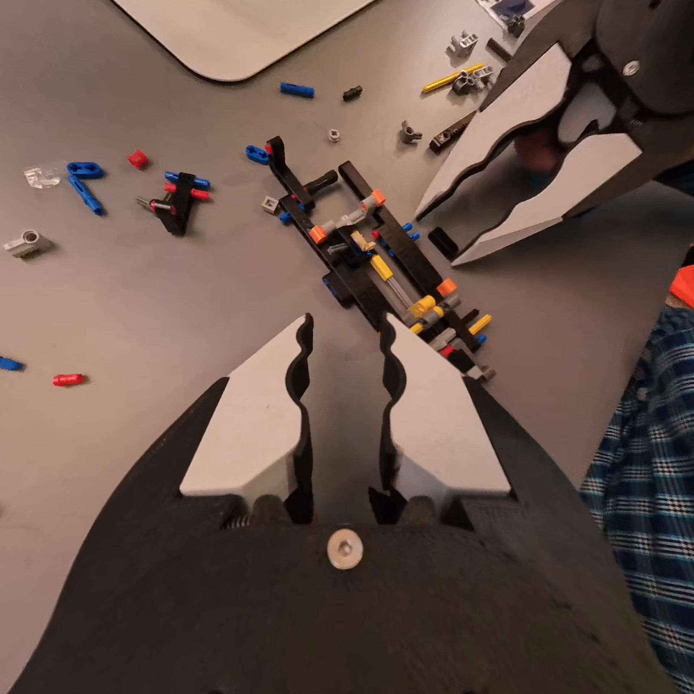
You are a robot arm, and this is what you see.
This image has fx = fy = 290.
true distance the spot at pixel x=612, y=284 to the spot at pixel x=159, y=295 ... 330mm
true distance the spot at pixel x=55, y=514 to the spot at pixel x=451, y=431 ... 178mm
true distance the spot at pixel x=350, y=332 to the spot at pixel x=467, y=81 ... 237mm
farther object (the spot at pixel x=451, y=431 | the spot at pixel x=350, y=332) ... The spot at pixel x=350, y=332
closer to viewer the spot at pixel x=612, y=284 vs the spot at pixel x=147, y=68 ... The spot at pixel x=147, y=68
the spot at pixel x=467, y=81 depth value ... 239mm
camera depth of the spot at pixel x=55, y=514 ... 132mm
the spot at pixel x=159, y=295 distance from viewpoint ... 161mm
